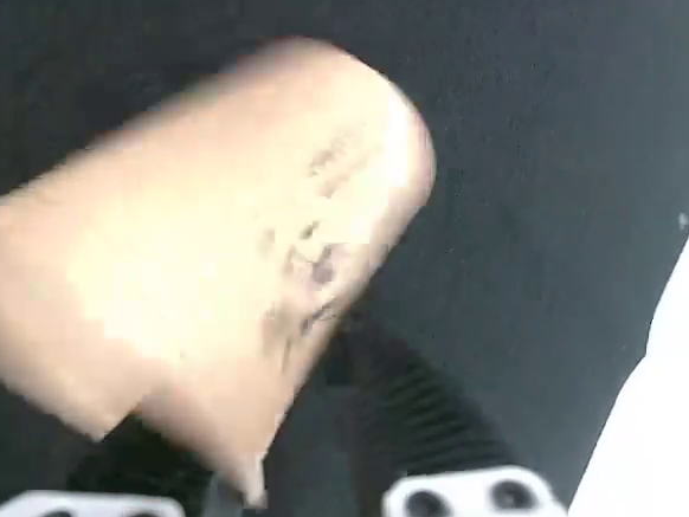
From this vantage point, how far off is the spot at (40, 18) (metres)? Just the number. 0.113
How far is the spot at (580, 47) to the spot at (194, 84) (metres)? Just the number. 0.195
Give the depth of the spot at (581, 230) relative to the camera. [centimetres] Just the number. 29.8
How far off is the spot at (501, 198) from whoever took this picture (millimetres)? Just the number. 242
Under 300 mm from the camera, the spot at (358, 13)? yes
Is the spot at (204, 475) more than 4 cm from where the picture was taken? yes
